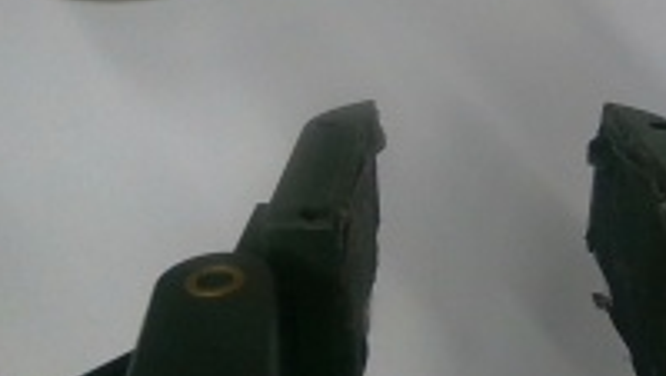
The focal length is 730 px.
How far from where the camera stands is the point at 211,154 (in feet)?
0.627

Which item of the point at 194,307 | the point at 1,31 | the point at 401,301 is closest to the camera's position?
the point at 194,307

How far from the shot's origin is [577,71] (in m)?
0.184

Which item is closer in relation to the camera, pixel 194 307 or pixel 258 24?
pixel 194 307

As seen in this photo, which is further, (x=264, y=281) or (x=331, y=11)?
(x=331, y=11)

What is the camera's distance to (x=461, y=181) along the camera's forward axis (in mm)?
183

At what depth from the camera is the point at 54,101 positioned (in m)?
0.198

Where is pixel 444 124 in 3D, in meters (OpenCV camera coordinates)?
(0.029, -0.017, 0.186)

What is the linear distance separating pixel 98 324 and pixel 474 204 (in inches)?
3.81

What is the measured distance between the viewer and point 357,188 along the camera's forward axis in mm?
87

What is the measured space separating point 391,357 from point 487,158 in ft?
0.180

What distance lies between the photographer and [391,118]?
18.8 centimetres

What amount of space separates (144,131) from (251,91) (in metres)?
0.029

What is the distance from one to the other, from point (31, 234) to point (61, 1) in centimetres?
6.3

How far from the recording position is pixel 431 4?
0.192m

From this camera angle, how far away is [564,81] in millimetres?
184

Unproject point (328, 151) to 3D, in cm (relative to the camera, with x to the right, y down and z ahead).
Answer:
(0.0, -0.5, 9.4)

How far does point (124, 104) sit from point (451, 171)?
0.087 metres

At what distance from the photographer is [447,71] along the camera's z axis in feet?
0.617

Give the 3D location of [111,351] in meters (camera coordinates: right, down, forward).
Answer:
(-0.053, 0.039, 0.185)

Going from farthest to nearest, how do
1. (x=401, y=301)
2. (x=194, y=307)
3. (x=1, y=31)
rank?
(x=1, y=31) → (x=401, y=301) → (x=194, y=307)

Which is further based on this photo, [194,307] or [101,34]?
[101,34]

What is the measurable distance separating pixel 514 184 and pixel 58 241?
0.379 feet
